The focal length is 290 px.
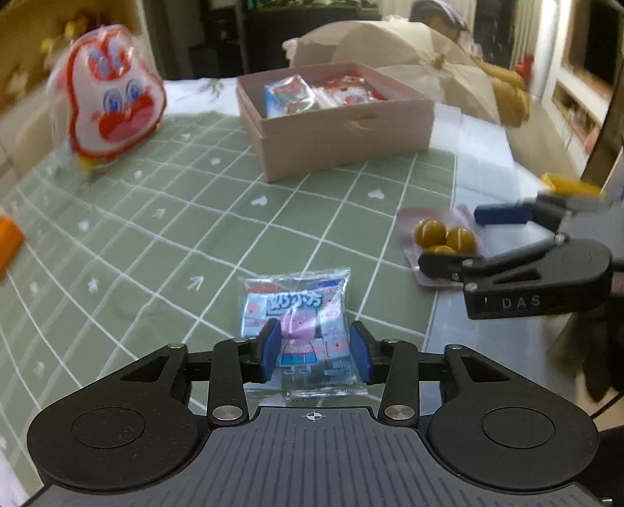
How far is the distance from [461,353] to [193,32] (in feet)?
10.721

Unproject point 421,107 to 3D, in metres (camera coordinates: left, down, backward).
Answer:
(-0.119, -0.164, -0.273)

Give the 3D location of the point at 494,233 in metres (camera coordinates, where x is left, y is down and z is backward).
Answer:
(-0.168, -0.022, -0.232)

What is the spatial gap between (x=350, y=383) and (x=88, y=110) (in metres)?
0.436

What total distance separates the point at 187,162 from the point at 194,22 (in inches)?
116.66

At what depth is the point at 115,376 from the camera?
0.066 meters

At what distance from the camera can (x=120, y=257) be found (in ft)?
0.755

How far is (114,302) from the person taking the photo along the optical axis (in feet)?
0.652

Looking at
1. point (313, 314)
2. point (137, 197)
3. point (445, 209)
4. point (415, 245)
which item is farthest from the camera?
point (137, 197)

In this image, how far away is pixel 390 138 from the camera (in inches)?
11.42

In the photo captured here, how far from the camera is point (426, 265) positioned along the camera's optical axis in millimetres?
189

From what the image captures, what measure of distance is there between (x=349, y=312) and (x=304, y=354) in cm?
6.2

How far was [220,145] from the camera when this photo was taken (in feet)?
1.139

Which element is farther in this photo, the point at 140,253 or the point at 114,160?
the point at 114,160

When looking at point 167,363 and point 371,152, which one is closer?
point 167,363

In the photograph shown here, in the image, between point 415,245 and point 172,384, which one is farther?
point 415,245

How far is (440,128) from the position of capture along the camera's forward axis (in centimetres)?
36.1

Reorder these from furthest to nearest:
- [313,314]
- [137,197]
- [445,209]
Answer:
1. [137,197]
2. [445,209]
3. [313,314]

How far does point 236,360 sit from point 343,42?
822 mm

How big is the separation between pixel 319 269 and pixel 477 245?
0.139m

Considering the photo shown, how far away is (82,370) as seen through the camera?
0.521 ft

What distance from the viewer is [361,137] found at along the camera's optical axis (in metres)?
0.278

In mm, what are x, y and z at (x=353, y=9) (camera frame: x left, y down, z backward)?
(-262, -1590, -1355)
